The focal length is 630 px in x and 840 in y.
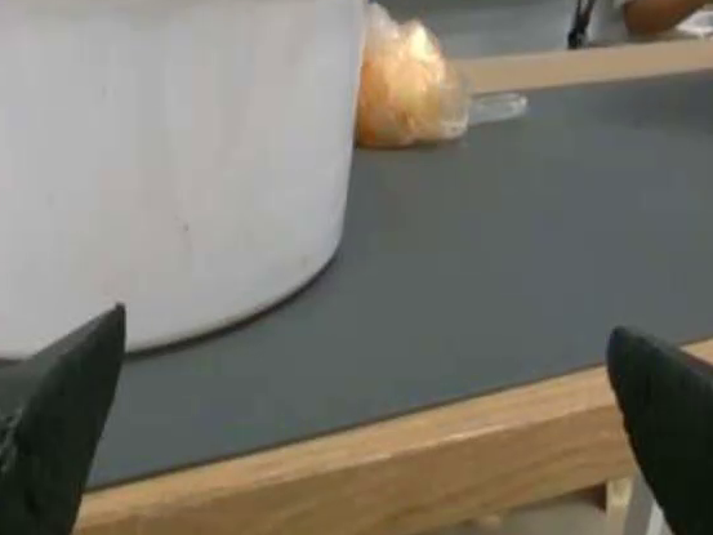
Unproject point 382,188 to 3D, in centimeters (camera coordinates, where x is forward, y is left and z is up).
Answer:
(36.2, -1.4, 3.3)

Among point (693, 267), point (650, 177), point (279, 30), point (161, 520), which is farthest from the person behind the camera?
point (650, 177)

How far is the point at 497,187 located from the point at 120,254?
223 mm

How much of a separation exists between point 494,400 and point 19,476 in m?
0.148

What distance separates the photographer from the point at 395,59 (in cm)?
42.9

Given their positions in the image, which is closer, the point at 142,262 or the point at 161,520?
the point at 161,520

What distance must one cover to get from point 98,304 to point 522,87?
0.521 metres

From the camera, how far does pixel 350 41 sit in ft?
0.780

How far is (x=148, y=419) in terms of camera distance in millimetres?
187

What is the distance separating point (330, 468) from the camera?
0.589 ft

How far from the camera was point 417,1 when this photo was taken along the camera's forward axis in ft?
9.960

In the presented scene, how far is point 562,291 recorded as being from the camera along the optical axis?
253mm

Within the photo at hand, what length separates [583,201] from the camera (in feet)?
1.102

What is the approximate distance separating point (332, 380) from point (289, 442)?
27 mm

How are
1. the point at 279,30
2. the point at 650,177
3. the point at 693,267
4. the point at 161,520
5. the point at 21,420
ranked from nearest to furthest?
the point at 21,420
the point at 161,520
the point at 279,30
the point at 693,267
the point at 650,177

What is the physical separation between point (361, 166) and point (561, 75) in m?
0.384

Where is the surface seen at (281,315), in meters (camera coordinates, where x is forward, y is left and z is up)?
(0.241, 0.029, -0.014)

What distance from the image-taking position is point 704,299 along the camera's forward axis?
0.246 m

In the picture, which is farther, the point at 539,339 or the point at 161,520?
the point at 539,339

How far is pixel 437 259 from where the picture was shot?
0.277 m

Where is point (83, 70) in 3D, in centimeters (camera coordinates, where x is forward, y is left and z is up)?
(17.9, 7.9, 4.2)

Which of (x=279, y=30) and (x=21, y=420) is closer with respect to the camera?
(x=21, y=420)
